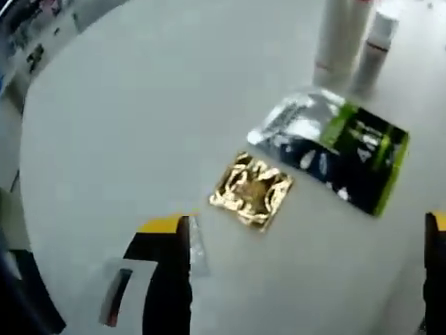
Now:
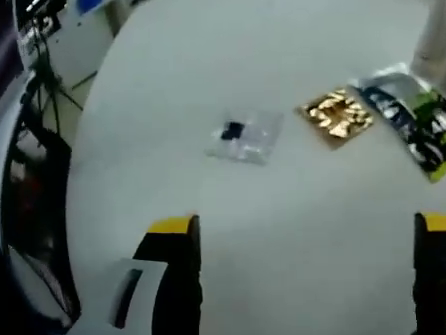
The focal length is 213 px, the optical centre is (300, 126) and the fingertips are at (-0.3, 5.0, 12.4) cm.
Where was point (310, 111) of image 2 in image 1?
[222, 196]
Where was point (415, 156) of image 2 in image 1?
[349, 200]
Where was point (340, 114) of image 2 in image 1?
[253, 187]
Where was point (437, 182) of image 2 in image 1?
[381, 215]
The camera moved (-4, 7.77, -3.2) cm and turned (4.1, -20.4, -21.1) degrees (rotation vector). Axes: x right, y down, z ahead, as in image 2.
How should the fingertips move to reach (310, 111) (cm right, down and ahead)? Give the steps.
Same point in image 1: (222, 196)
Lens distortion: large, but it has little effect on this depth
Corrected for the turn = (222, 196) rotated by (-4.1, 20.4, 21.1) degrees = (278, 189)
Parallax in y = 189 − 111 = 78 px
Pixels from centre = 189 − 126 = 63 px
Depth = (focal length × move down − pixels from centre × move ahead) / parallax = (213 × 7.77 − 63 × (-3.2)) / 78 = (1655.01 − (-201.6)) / 78 = 1856.61 / 78 = 23.8 cm
Right of the camera = (x − centre x) × depth / focal length = (310 − 300) × 23.8 / 213 = 1.1 cm
Down from the camera = (y − centre y) × depth / focal length = (111 − 126) × 23.8 / 213 = -1.7 cm
Offset = (right, down, depth) − fingertips = (1.1, -1.7, 23.8) − (-0.3, 5.0, 12.4) = (1.4, -6.7, 11.4) cm
Between the fingers? no
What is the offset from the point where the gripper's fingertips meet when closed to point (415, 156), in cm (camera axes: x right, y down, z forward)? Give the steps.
Same point in image 1: (349, 200)
Lens distortion: large, but it has little effect on this depth
Corrected for the turn = (349, 200) rotated by (-4.1, 20.4, 21.1) degrees = (400, 259)
Parallax in y = 259 − 156 = 103 px
Pixels from centre = 259 − 126 = 133 px
Depth = (focal length × move down − pixels from centre × move ahead) / parallax = (213 × 7.77 − 133 × (-3.2)) / 103 = (1655.01 − (-425.6)) / 103 = 2080.61 / 103 = 20.2 cm
Right of the camera ≈ 12.2 cm
Down from the camera ≈ 3.3 cm
Offset = (right, down, depth) − fingertips = (12.2, 3.3, 20.2) − (-0.3, 5.0, 12.4) = (12.5, -1.7, 7.8) cm
Between the fingers? no
